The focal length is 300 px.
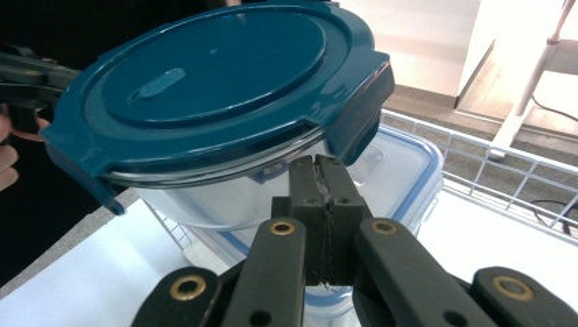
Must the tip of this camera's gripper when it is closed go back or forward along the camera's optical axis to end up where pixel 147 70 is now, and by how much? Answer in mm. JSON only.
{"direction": "forward", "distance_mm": 45}

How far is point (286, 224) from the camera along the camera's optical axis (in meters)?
0.071

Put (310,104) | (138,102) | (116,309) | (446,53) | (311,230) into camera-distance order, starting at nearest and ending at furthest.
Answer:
(311,230), (310,104), (138,102), (116,309), (446,53)

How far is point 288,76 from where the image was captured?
0.115m

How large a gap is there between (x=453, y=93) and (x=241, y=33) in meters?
1.689

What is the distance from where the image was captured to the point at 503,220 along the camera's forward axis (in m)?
0.431

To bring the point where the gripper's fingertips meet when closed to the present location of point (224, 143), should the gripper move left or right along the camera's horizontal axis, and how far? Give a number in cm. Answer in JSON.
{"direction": "left", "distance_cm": 2.9}

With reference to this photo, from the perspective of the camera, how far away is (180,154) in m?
0.092

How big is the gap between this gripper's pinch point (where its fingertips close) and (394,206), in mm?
65

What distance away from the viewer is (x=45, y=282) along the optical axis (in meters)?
0.460

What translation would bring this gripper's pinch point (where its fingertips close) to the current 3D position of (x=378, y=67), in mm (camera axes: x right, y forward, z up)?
(26, 1, 45)

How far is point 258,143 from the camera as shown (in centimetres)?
9.4

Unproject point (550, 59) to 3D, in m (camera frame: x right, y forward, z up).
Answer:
(1.087, 1.218, 0.436)

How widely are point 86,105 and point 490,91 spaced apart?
199.5 centimetres

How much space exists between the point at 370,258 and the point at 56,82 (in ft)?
0.753

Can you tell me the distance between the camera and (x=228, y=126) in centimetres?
9.9

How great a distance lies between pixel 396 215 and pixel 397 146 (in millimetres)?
52

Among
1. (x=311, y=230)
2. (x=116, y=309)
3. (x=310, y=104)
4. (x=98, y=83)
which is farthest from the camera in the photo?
(x=116, y=309)

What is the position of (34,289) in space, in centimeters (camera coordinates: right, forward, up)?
(-39.0, 45.4, -19.3)

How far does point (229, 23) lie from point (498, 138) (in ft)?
5.041

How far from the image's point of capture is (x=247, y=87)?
0.113 m

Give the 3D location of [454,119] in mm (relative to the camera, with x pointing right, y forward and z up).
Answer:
(876, 1545, 237)

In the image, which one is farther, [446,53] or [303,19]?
[446,53]

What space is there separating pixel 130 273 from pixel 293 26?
451 millimetres

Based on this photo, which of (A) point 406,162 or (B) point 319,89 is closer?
(B) point 319,89

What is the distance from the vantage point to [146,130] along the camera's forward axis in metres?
0.109

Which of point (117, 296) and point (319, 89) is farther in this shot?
point (117, 296)
